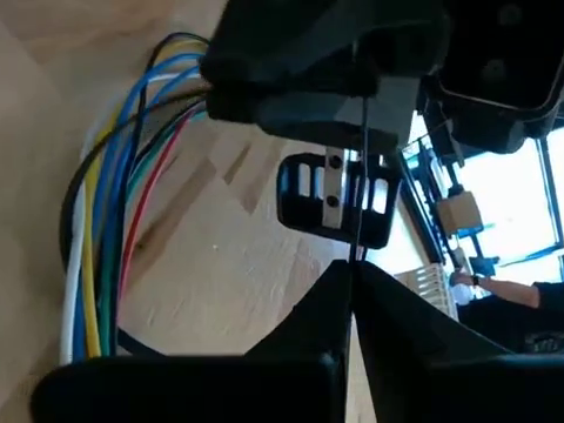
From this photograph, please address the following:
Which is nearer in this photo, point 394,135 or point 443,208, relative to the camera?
point 394,135

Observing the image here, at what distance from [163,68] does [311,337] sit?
0.167 m

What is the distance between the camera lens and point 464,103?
0.148 meters

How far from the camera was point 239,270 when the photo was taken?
0.192 m

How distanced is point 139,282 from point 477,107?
145 millimetres

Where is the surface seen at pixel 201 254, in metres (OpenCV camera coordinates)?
(-0.035, 0.019, 0.173)

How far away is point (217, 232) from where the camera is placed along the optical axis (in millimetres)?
188

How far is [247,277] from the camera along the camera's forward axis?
19.6 centimetres

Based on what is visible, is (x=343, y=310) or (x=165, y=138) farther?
(x=165, y=138)

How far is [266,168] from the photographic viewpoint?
0.817ft

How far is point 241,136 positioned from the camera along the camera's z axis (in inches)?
9.24

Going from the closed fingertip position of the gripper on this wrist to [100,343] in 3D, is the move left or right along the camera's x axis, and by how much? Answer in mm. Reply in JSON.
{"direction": "left", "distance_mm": 75}

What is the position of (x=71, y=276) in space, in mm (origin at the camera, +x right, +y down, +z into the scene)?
(-61, 19, 117)

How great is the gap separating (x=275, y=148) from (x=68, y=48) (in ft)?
0.477

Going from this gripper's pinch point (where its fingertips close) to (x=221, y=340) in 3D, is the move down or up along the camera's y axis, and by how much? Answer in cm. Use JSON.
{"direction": "down", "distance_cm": 3.7}

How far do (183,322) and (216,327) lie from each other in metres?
0.019

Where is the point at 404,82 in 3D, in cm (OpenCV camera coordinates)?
(4.1, -4.3, 12.4)

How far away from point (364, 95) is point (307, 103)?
0.106ft

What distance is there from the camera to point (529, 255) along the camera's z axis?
9.919 feet

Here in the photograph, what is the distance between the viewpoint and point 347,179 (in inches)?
6.66

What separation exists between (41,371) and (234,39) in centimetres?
9.8

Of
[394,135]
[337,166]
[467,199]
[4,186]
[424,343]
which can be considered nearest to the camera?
[424,343]

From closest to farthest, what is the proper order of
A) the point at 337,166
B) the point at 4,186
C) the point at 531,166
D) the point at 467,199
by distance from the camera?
the point at 4,186
the point at 337,166
the point at 467,199
the point at 531,166

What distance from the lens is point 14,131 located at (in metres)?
0.120

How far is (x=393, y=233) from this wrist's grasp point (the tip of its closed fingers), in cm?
41.8

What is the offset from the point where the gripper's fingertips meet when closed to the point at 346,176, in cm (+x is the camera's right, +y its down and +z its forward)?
(0.7, -3.4, 6.0)

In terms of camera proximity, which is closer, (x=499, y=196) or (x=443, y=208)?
(x=443, y=208)
